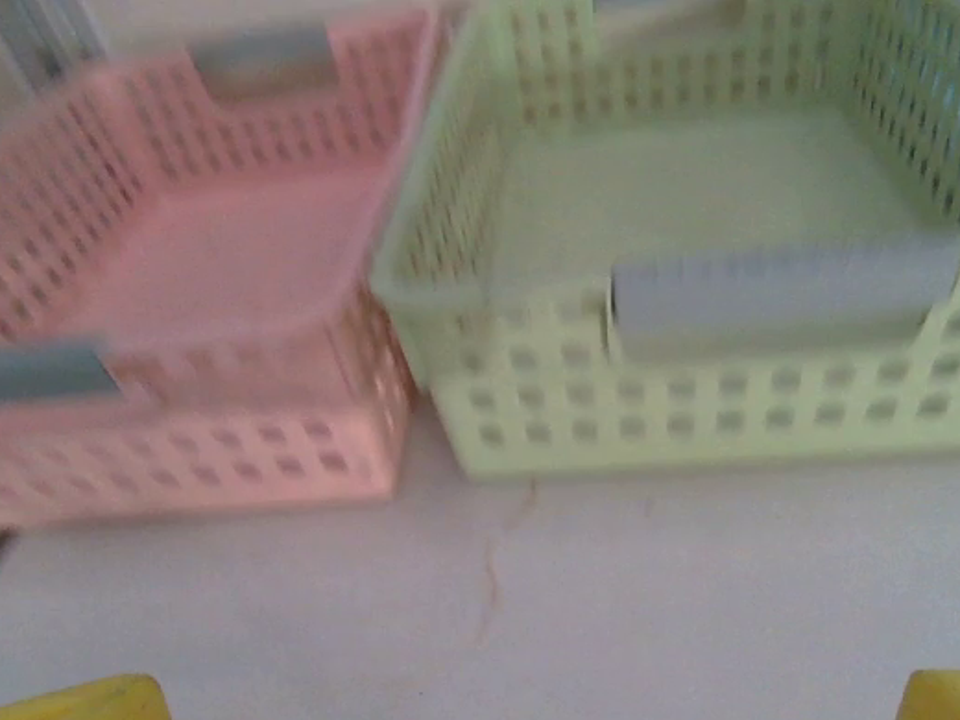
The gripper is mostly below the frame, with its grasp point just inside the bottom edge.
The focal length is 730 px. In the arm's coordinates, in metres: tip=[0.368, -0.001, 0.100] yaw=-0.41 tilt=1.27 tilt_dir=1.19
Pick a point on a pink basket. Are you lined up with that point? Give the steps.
Pink basket: pixel (176, 233)
Where the gripper would land if lowered straight down: below the image
Error right in the image ≈ -0.215 m
Error up in the image ≈ 0.348 m
Image right, in the arm's axes = (cos(yaw), sin(yaw)) = (cos(-0.41), sin(-0.41)) = (0.917, -0.399)
Image up, in the arm's axes = (-sin(yaw), cos(yaw)) = (0.399, 0.917)
Move = error right * image right + error up * image up = -0.215 * (0.917, -0.399) + 0.348 * (0.399, 0.917) = (-0.058, 0.405) m
New position = tip + move = (0.368, -0.001) + (-0.058, 0.405) = (0.310, 0.404) m
Length of the move = sqrt((-0.058)^2 + 0.405^2) = 0.409 m
Lined up (within 0.02 m)? 0.409 >= 0.02, so no
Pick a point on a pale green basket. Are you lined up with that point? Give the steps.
Pale green basket: pixel (890, 137)
Where the gripper would land if lowered straight down: below the image
Error right in the image ≈ 0.170 m
Error up in the image ≈ 0.305 m
Image right, in the arm's axes = (cos(yaw), sin(yaw)) = (cos(-0.41), sin(-0.41)) = (0.917, -0.399)
Image up, in the arm's axes = (-sin(yaw), cos(yaw)) = (0.399, 0.917)
Move = error right * image right + error up * image up = 0.170 * (0.917, -0.399) + 0.305 * (0.399, 0.917) = (0.278, 0.212) m
New position = tip + move = (0.368, -0.001) + (0.278, 0.212) = (0.646, 0.211) m
Length of the move = sqrt(0.278^2 + 0.212^2) = 0.350 m
Lined up (within 0.02 m)? 0.350 >= 0.02, so no
